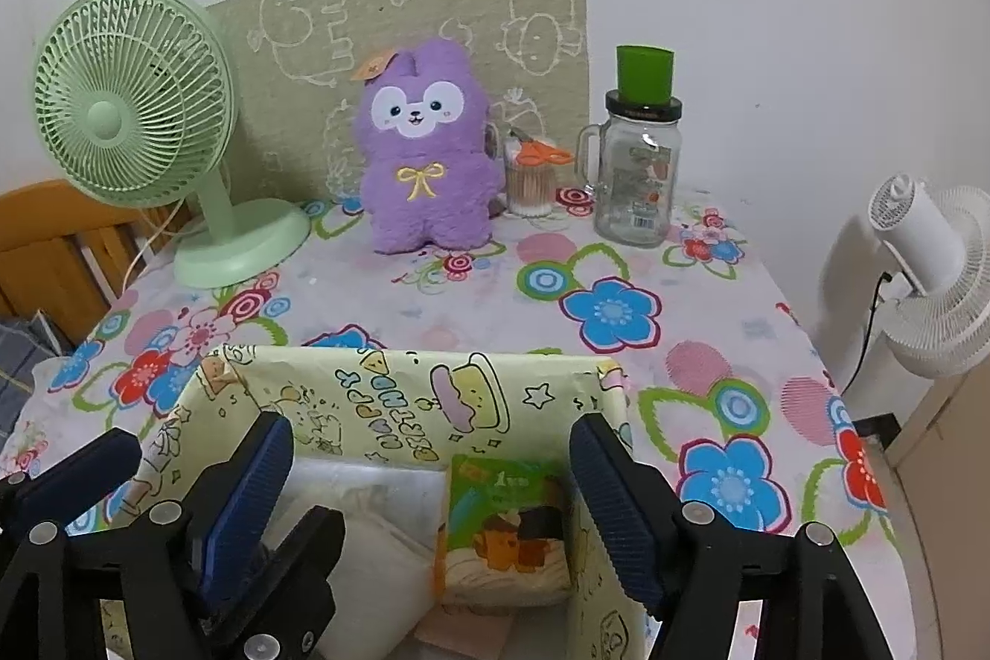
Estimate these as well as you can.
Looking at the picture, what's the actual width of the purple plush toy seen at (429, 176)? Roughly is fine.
5 in
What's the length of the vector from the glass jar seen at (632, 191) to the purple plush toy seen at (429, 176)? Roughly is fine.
7 in
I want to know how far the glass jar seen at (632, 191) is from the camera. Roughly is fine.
15 in
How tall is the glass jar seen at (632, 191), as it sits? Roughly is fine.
5 in
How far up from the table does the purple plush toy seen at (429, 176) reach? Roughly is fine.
7 in
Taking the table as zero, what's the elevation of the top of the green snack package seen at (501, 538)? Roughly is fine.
2 in
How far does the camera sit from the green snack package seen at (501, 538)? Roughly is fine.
7 in
